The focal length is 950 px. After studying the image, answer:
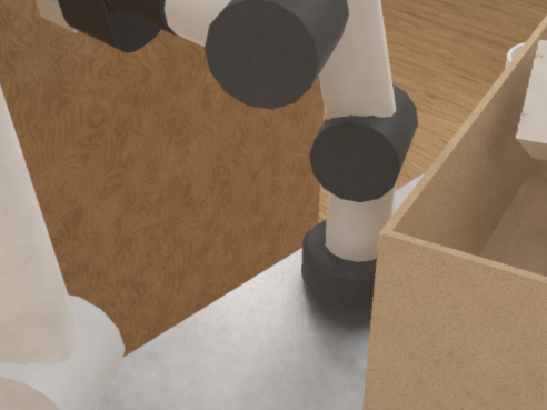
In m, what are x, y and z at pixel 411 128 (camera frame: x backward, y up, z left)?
(-0.716, 0.057, -0.102)

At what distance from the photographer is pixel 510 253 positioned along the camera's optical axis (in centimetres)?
81.4

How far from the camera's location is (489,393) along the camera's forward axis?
1.863 feet

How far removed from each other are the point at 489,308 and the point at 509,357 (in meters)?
0.033

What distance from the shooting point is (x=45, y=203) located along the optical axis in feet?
3.257

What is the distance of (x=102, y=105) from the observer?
998 millimetres

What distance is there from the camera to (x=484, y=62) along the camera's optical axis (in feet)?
8.436

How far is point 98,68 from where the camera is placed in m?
0.973

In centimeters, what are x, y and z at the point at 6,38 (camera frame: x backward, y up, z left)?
(-87.6, 15.6, 24.9)

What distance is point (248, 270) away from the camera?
1.316m

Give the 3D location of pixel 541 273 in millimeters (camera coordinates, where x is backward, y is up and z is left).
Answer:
(-792, -56, -216)

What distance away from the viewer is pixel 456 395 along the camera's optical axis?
0.581m

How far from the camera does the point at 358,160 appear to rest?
0.686 meters
